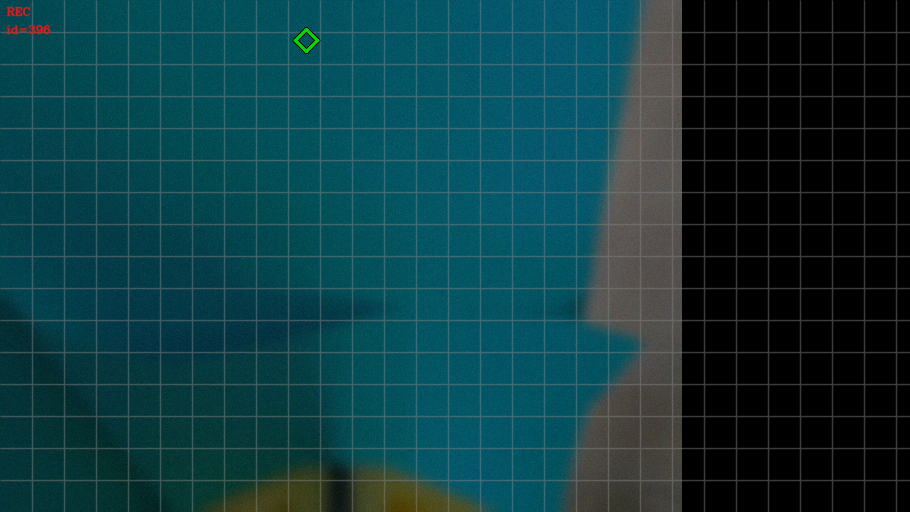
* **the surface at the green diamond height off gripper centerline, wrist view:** 2.1 in up
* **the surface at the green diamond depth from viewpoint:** 3.1 in
